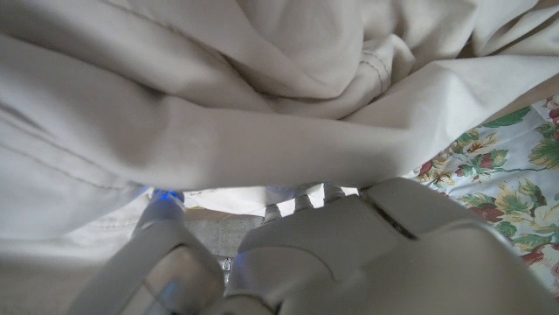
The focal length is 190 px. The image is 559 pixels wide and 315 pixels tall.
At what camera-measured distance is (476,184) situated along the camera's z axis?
33.5cm

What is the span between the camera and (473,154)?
339 millimetres

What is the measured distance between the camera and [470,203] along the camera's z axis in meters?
0.340

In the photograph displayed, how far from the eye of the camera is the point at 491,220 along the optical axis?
319 mm

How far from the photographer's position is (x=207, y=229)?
738 mm

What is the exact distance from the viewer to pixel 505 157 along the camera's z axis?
31.1 cm

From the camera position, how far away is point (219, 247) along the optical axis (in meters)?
0.746
